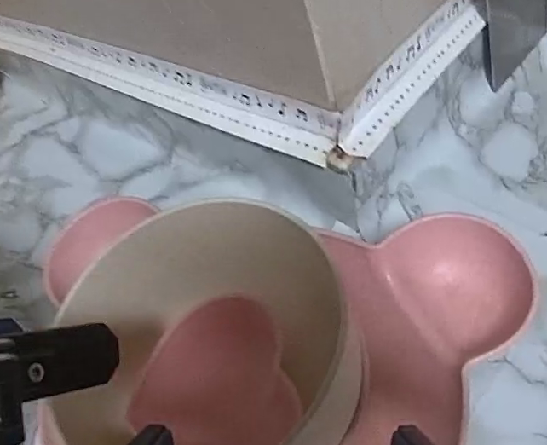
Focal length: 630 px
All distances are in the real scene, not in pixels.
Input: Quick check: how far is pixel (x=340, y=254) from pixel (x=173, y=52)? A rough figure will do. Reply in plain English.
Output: approx 18 cm
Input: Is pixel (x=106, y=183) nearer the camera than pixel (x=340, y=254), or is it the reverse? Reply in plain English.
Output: Pixel (x=340, y=254) is nearer.
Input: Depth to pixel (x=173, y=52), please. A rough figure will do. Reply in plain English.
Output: The camera is 39 cm from pixel (x=173, y=52).
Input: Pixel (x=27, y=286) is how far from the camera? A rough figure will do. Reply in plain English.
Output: Somewhere near 41 cm.
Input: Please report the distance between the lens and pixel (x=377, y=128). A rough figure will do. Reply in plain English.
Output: Somewhere near 34 cm.
